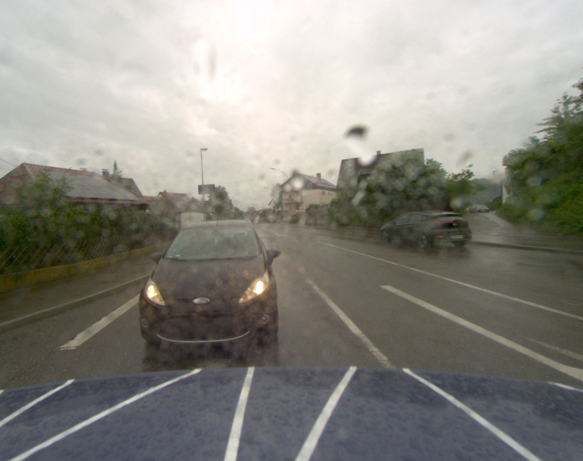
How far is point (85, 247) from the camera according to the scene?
8180 mm

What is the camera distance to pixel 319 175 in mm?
77366

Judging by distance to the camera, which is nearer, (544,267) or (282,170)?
(544,267)

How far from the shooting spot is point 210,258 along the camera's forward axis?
17.4 ft

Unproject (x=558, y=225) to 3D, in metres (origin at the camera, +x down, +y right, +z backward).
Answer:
(-0.28, 11.52, -14.97)

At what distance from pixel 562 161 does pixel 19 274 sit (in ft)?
88.7

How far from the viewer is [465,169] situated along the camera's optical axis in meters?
41.7

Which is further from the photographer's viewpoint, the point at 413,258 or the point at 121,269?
the point at 413,258

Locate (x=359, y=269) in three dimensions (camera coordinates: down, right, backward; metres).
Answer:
(1.11, 1.89, -9.19)

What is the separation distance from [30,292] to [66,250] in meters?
1.26

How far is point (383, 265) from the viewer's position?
975 cm

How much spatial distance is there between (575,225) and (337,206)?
62.5 ft

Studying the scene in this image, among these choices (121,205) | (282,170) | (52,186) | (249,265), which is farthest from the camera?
(282,170)

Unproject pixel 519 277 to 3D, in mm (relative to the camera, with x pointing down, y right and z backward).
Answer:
(1066, 5217, -7887)

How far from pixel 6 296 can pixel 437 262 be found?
1151cm

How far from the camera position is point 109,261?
8.75 metres

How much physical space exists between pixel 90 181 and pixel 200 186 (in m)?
10.4

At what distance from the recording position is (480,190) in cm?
4266

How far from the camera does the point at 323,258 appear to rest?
1132 centimetres

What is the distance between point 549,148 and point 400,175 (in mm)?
9921

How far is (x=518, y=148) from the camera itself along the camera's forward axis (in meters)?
27.7

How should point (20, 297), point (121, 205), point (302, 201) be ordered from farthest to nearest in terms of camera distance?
1. point (302, 201)
2. point (121, 205)
3. point (20, 297)

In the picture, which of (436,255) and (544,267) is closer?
(544,267)
